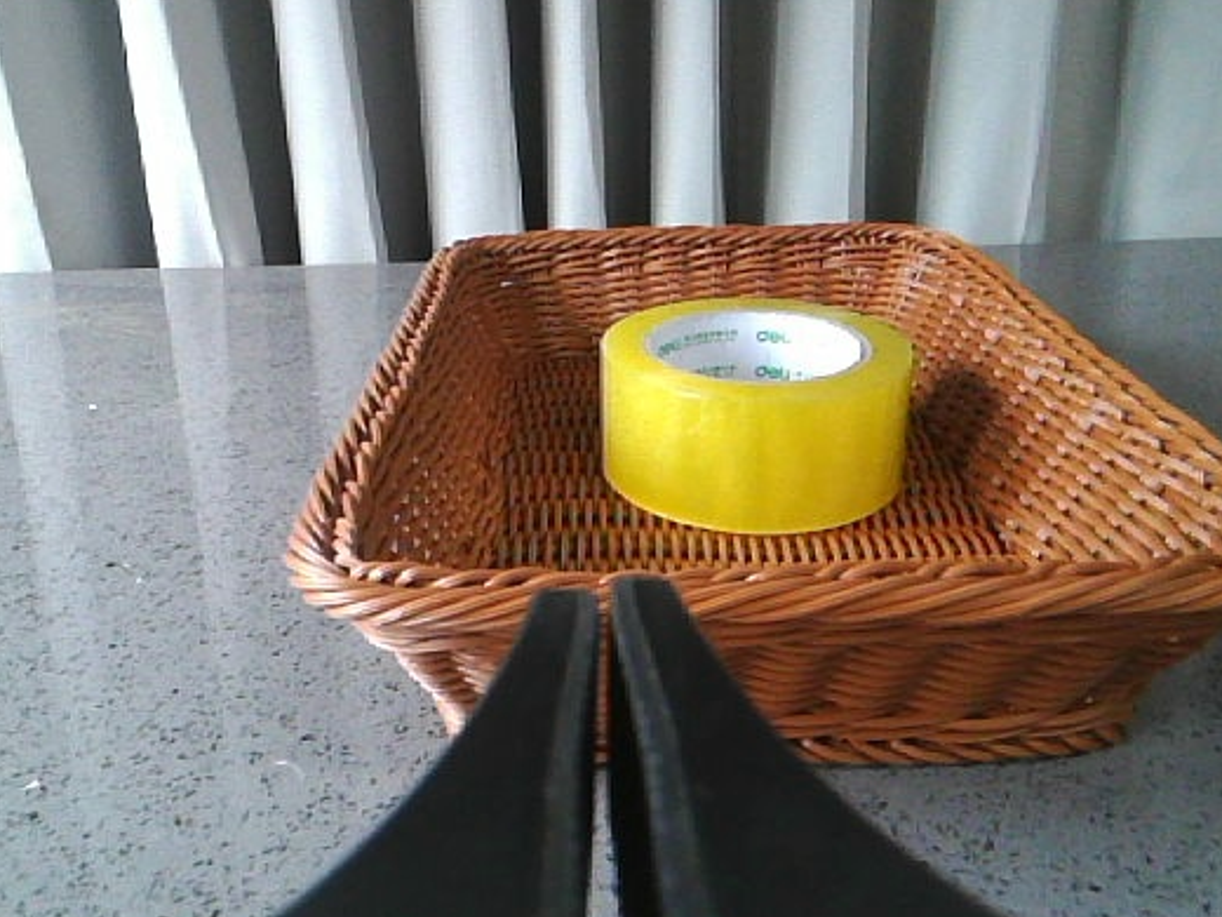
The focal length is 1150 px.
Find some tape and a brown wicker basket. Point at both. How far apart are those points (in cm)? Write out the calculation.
Tape: pixel (753, 412), depth ≈ 37.2 cm
Brown wicker basket: pixel (1072, 541), depth ≈ 35.0 cm
Gap across the image ≈ 10.1 cm
Depth gap = 37.2 - 35.0 = 2.2 cm
Total distance = √(gap across the image² + depth gap²) = √(10.1² + 2.2²) = 10.3 cm
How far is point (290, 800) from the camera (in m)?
0.290
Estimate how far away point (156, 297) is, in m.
0.709
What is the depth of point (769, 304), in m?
0.465
